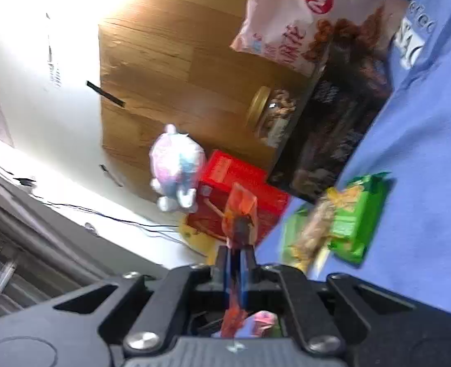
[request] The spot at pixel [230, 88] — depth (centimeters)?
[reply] 61.1
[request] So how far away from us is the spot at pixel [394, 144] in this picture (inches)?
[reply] 9.0
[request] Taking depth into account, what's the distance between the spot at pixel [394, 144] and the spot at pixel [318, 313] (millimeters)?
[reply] 212
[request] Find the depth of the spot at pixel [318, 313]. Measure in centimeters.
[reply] 6.5
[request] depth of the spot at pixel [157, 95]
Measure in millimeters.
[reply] 686
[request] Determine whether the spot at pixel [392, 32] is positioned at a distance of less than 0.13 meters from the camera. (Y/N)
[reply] N
